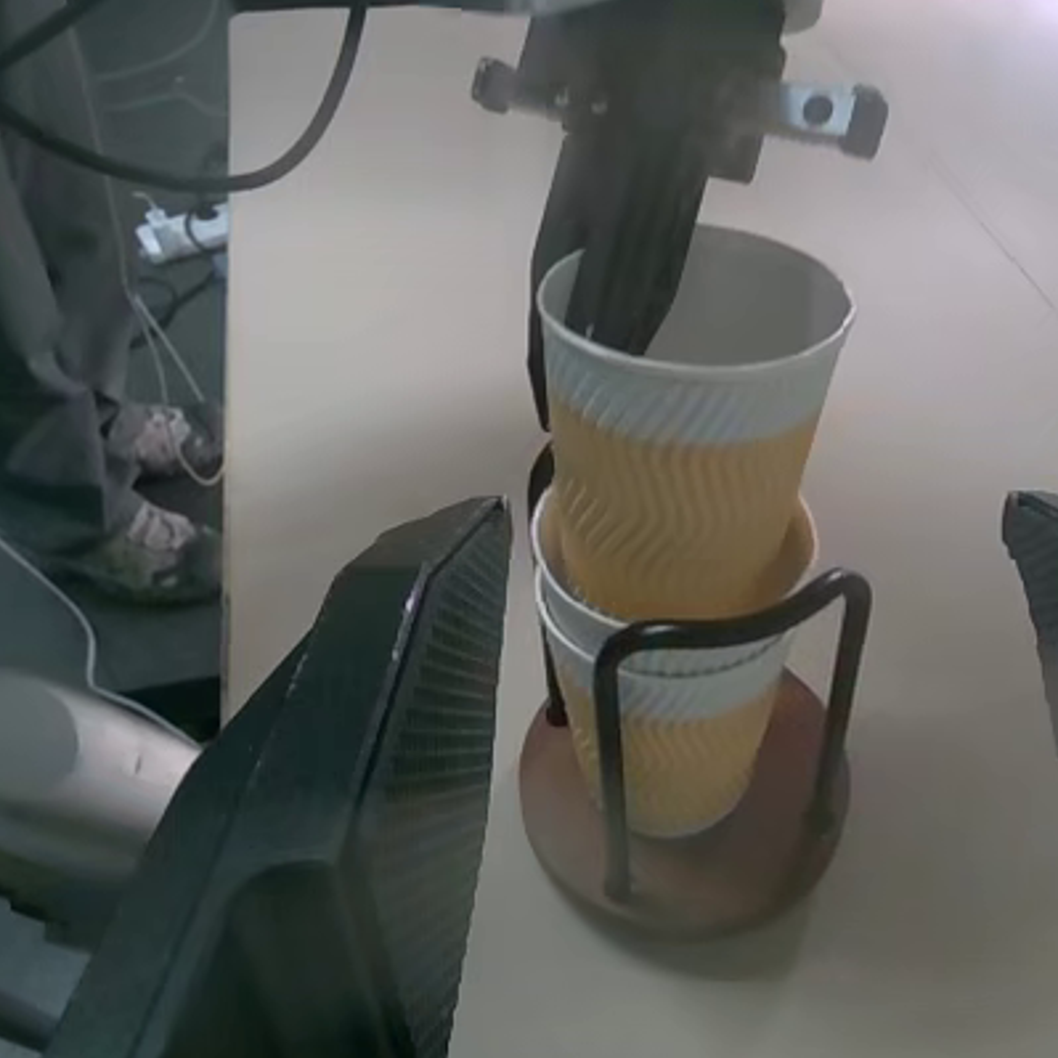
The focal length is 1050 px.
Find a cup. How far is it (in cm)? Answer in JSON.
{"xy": [682, 438], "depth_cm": 21.3}
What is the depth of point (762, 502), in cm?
23.1
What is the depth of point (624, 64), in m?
0.21
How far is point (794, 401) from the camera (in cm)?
21.5
